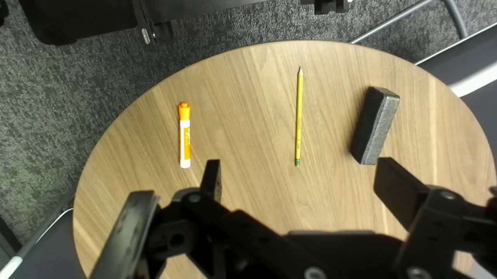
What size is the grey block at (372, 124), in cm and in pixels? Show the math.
Physical span: about 13.2 cm
Endpoints: (359, 162), (385, 89)
Span in pixels = sqrt((385 - 359)^2 + (162 - 89)^2) = 77 px
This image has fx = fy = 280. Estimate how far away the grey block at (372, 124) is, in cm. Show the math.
Depth = focal length * physical span / span in pixels = 280 * 13.2 / 77 = 48.0 cm
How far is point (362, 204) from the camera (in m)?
0.607
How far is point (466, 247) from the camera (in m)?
0.116
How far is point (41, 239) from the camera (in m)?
0.858
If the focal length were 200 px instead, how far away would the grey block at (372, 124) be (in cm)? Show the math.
Depth = focal length * physical span / span in pixels = 200 * 13.2 / 77 = 34.3 cm
